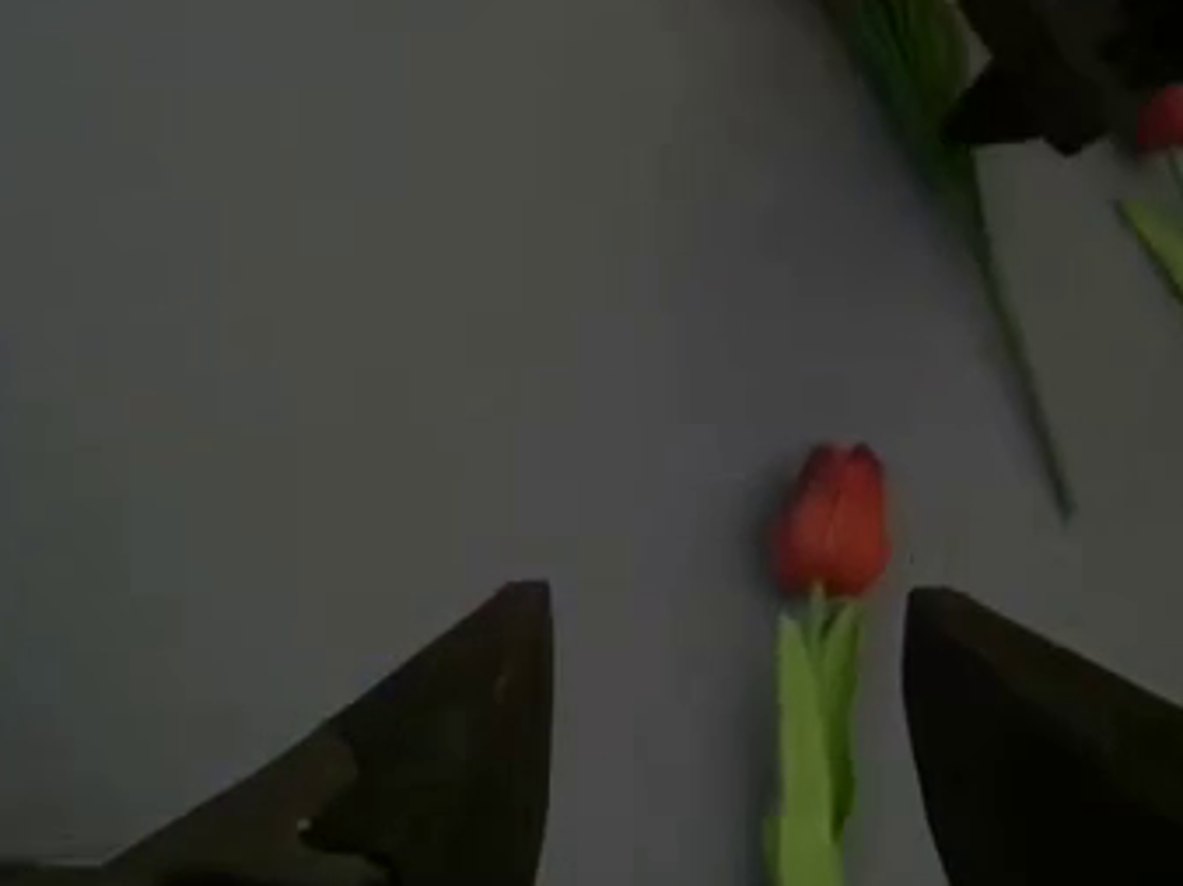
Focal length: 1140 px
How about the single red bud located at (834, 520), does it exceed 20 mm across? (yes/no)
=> yes
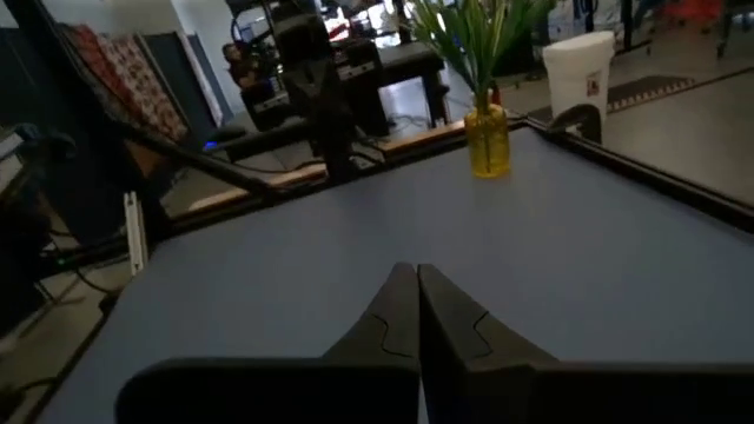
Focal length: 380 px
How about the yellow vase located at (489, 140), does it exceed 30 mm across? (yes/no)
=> yes
